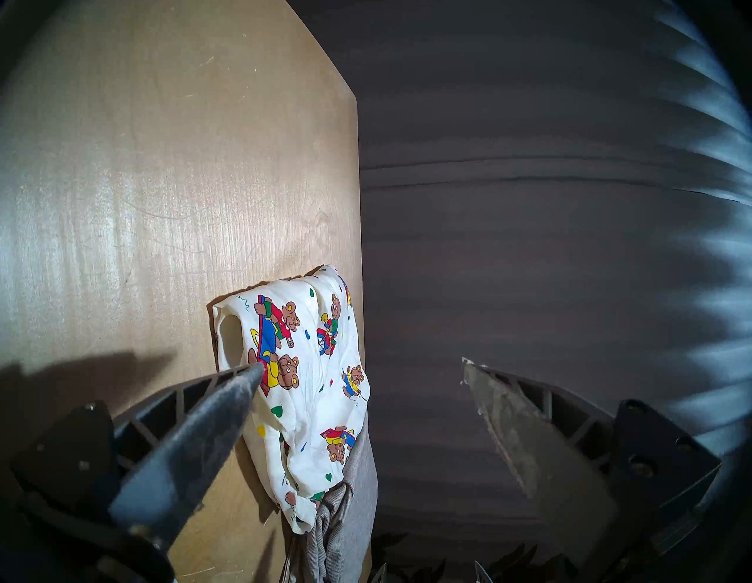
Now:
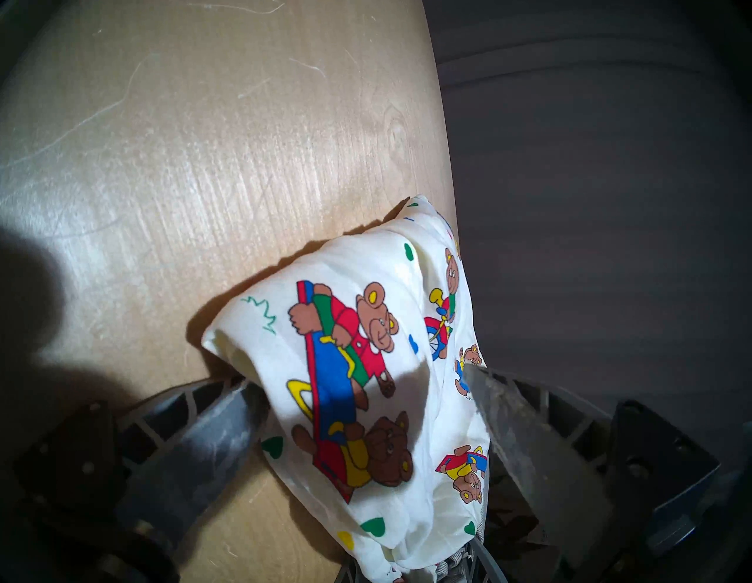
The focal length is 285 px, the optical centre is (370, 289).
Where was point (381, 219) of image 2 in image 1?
[302, 275]
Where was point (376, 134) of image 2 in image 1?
[309, 227]
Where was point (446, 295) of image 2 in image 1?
[329, 318]
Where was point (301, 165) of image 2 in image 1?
[268, 240]
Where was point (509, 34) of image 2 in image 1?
[427, 155]
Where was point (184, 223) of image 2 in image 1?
[221, 256]
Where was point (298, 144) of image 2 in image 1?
[268, 230]
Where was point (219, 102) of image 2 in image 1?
[240, 208]
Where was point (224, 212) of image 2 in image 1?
[235, 255]
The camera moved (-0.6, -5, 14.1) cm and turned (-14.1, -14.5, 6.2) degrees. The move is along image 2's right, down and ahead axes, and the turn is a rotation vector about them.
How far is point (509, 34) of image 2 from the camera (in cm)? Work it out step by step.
In image 1: (427, 155)
Lens distortion: too large to triangulate
Estimated depth ≈ 60.9 cm
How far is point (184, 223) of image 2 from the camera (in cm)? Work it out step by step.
In image 1: (221, 256)
Lens distortion: too large to triangulate
Estimated depth ≈ 8.5 cm
